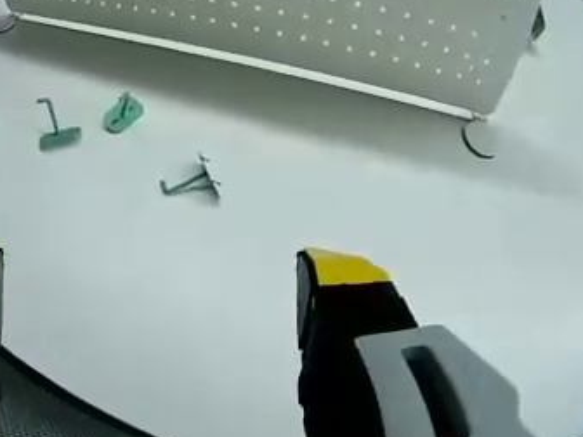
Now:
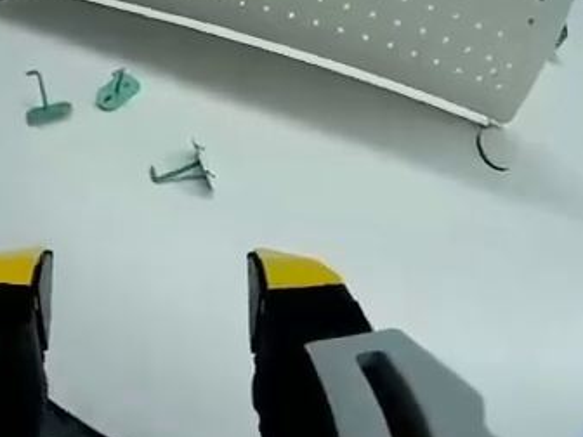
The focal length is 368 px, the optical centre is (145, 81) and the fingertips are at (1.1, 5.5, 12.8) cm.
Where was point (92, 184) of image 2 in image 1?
[107, 201]
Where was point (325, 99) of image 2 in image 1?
[318, 109]
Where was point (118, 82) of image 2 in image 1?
[124, 106]
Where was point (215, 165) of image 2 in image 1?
[218, 175]
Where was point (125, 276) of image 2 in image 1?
[145, 282]
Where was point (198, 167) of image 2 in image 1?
[205, 177]
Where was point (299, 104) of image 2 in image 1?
[295, 115]
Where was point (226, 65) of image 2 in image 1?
[223, 84]
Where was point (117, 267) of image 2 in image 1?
[136, 275]
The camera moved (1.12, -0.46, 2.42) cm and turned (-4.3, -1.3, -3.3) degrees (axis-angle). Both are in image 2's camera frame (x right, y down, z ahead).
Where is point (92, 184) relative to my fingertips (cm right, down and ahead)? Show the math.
In image 1: (107, 201)
Lens distortion: small
Corrected for the turn = (107, 201) rotated by (4.3, 1.3, 3.3) degrees = (110, 169)
Parallax in x = 110 - 92 = 18 px
Pixels from centre = 110 - 145 = -35 px
Depth = (focal length * move right - pixels from centre * move ahead) / parallax = (368 * 1.12 - (-35) * 2.42) / 18 = (412.16 - (-84.7)) / 18 = 496.86 / 18 = 27.6 cm
Right of the camera: about -4.1 cm
Down from the camera: about 8.0 cm
From the fingertips = (right, down, depth) - fingertips = (-4.1, 8.0, 27.6) - (1.1, 5.5, 12.8) = (-5.2, 2.5, 14.8) cm
Between the fingers? no
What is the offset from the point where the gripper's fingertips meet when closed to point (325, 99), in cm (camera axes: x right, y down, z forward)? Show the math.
In image 1: (318, 109)
Lens distortion: too large to triangulate
Depth by eye: about 31.7 cm
Right of the camera: about 16.9 cm
Down from the camera: about 1.7 cm
From the fingertips = (right, down, depth) - fingertips = (16.9, 1.7, 31.7) - (1.1, 5.5, 12.8) = (15.8, -3.8, 18.9) cm
Between the fingers? no
